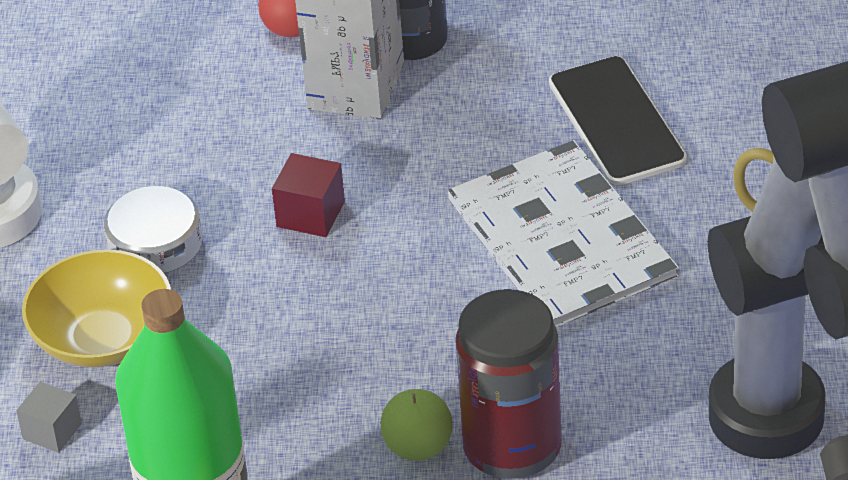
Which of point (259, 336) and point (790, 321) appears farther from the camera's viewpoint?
point (259, 336)

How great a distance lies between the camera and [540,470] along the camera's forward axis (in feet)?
8.213

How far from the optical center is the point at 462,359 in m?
2.430

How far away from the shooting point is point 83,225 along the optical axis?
9.017 feet

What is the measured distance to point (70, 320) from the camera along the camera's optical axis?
2658 mm

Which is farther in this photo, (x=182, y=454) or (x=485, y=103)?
(x=485, y=103)

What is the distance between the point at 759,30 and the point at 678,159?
0.201 metres

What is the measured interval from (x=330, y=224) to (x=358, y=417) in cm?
22.9

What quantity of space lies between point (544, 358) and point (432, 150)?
1.378ft

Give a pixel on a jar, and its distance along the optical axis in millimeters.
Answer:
[509, 383], 2419 millimeters

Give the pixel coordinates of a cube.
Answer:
[308,195]

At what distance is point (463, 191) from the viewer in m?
2.735

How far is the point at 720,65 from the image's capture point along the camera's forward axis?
9.363ft

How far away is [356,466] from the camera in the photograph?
8.290 ft

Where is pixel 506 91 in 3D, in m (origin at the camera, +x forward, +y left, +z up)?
(2.845, -0.077, 0.138)

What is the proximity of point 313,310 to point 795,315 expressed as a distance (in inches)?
17.95

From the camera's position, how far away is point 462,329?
2425 millimetres

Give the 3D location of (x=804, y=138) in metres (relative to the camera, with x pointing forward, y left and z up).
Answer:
(2.141, -0.267, 0.071)
